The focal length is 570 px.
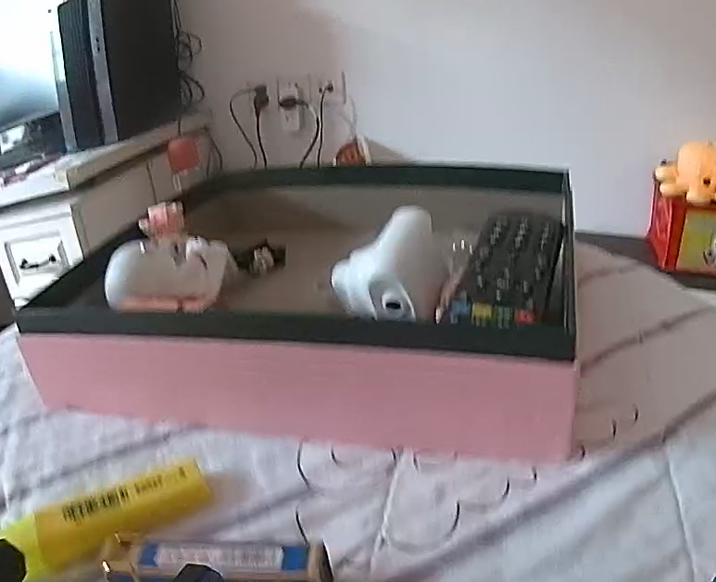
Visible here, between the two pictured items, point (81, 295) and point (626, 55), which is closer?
point (81, 295)

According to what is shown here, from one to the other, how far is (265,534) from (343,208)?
291mm

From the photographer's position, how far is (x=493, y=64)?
119.7 centimetres

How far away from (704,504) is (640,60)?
47.21 inches

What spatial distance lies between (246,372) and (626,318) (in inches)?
8.01

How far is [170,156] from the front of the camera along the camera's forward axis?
1.17m

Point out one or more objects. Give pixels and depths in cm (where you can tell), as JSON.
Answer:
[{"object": "orange plush", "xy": [708, 169], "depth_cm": 96.8}, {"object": "small box", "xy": [225, 569]}, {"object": "pink box", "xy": [308, 379], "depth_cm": 22.0}, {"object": "desk", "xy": [12, 194], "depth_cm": 102.9}]

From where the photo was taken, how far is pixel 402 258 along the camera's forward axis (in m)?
0.28

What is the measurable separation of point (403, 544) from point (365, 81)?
126.3cm

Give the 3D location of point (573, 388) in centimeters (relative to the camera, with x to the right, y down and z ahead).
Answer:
(7.5, 3.3, 18.8)

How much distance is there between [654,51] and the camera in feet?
3.51

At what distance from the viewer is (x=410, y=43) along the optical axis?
1230mm

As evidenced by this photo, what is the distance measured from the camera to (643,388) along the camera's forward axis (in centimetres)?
23.4

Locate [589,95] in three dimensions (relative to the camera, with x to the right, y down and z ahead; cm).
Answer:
(48.9, -45.8, 115.9)

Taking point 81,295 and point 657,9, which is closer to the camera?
point 81,295

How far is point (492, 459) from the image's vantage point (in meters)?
0.21

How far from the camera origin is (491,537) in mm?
172

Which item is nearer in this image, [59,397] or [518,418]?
[518,418]
